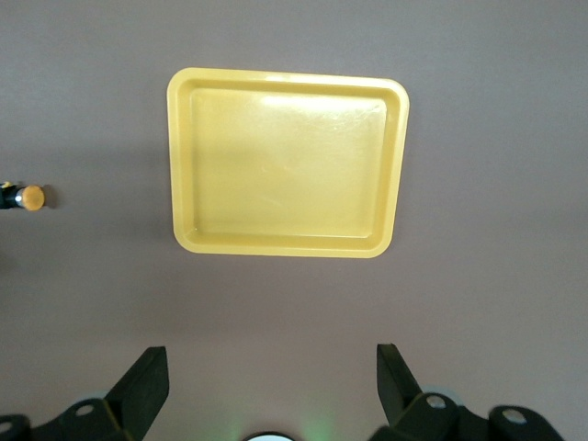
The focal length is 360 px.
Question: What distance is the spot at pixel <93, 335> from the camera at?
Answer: 0.609 m.

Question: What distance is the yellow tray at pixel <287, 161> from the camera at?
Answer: 0.535 m.

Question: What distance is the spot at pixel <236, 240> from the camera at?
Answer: 0.554 m.

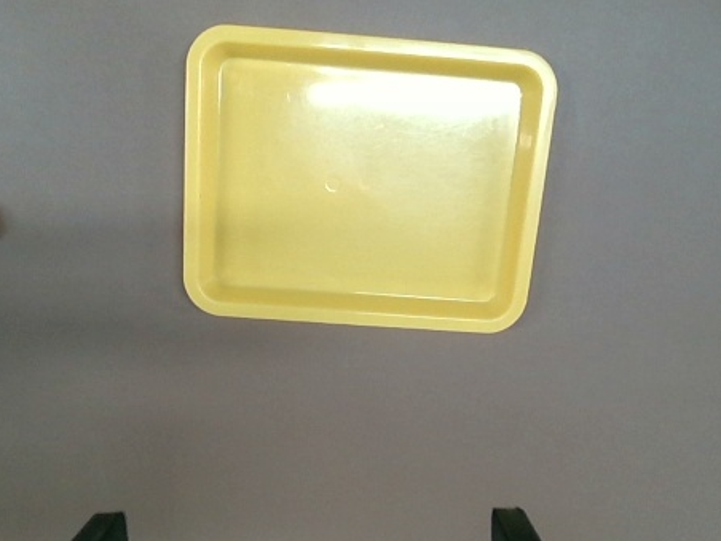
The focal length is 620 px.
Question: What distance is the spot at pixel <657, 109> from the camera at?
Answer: 0.593 m.

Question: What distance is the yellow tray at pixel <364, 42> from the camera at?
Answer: 0.557 m.

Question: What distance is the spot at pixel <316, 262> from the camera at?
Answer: 0.615 m.

